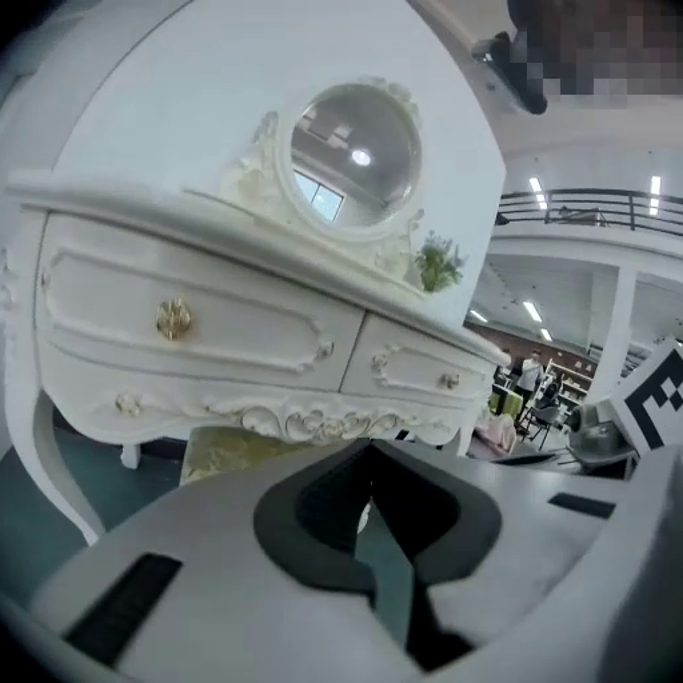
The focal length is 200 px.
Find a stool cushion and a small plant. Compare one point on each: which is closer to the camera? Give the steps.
Stool cushion: at (231, 452), depth ≈ 29.8 cm
Small plant: at (438, 262), depth ≈ 66.6 cm
Comparison: 29.8 < 66.6
Closer to the camera: stool cushion
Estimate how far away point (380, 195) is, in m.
0.632
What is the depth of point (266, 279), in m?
0.182
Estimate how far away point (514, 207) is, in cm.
245.7
